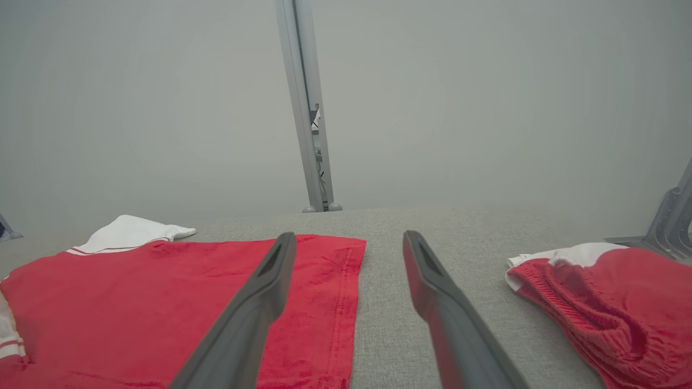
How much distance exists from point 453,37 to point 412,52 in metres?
0.087

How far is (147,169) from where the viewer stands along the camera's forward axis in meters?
0.701

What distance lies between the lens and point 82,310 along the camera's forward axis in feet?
0.840

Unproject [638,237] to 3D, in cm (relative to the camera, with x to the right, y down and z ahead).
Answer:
(88.5, 6.2, 76.1)

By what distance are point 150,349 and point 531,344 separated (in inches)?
11.65

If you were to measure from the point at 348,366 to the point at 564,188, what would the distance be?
80.0 centimetres

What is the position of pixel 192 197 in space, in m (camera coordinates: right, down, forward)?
(-0.425, -0.054, 0.737)

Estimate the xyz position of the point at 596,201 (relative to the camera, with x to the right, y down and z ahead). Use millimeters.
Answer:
(695, -42, 713)

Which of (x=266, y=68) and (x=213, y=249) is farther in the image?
(x=266, y=68)

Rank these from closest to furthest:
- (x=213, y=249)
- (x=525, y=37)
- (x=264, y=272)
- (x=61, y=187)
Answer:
(x=264, y=272)
(x=213, y=249)
(x=525, y=37)
(x=61, y=187)

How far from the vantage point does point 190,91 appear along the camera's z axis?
2.000 ft

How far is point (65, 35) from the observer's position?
55.2 centimetres

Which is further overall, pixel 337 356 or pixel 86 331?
pixel 86 331

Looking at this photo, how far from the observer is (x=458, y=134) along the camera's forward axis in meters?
0.645

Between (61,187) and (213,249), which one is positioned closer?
(213,249)

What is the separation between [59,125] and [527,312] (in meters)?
1.029

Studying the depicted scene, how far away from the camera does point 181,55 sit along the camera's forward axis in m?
0.575

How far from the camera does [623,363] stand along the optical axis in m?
0.145

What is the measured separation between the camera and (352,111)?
63.3cm

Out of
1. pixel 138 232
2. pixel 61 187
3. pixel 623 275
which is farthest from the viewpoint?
pixel 61 187

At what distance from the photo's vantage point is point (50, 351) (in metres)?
0.214

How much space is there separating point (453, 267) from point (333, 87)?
0.506 meters

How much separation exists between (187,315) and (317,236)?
5.92 inches
